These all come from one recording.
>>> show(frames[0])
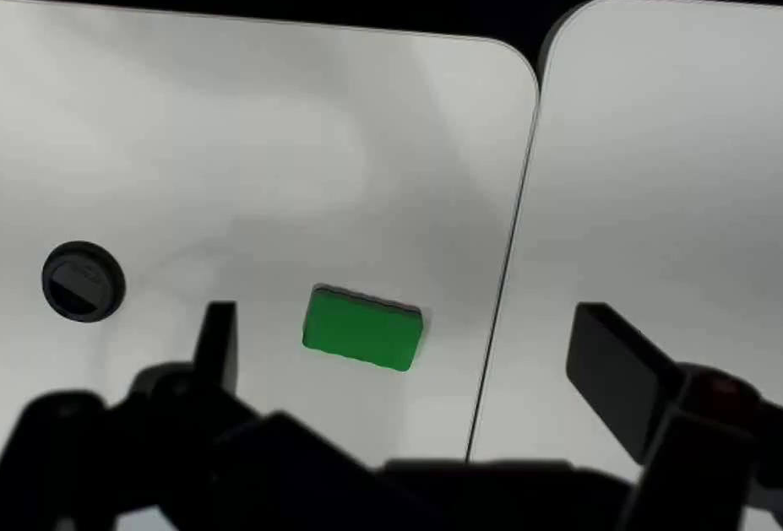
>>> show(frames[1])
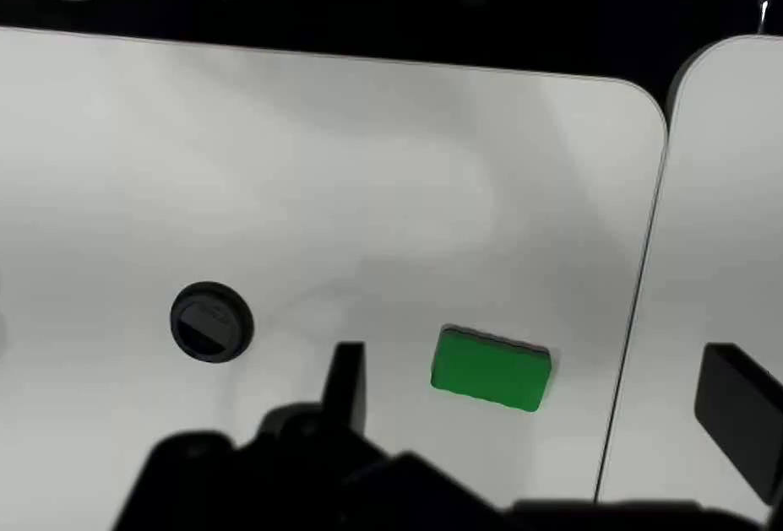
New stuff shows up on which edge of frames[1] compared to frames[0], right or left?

Left.

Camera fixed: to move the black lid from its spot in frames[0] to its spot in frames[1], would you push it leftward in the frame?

No.

